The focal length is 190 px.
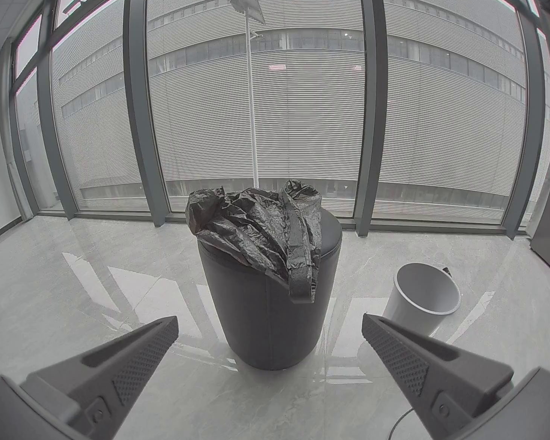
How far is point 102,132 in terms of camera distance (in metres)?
1.116

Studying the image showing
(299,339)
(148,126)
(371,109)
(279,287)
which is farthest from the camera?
(148,126)

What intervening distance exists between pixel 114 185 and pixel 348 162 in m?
1.814

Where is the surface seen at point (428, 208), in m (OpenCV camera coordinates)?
(1.062, -0.077, 1.137)

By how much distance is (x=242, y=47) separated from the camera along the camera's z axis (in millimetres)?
847

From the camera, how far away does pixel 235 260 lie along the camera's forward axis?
0.308 meters

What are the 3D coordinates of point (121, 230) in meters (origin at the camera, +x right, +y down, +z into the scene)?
(-1.176, 0.082, 1.237)

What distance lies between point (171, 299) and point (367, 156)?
1.207m

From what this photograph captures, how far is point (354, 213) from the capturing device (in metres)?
1.227

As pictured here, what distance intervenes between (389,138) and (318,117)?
0.427 m

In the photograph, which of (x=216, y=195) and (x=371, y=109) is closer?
(x=216, y=195)

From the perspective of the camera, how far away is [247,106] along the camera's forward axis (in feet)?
3.307

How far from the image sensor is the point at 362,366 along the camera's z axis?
49.7cm

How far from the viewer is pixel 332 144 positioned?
1062 mm

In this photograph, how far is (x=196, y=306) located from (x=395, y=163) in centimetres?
128.6

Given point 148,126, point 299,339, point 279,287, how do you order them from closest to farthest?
point 279,287 < point 299,339 < point 148,126

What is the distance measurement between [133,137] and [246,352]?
1352 millimetres

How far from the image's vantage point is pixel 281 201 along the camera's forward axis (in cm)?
44.1

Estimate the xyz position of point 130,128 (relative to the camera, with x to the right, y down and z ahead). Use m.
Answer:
(-0.931, -0.599, 0.998)

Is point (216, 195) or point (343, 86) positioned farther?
point (343, 86)

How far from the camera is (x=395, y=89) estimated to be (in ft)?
2.756

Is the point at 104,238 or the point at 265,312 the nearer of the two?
the point at 265,312

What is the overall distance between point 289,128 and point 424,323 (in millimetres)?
1071
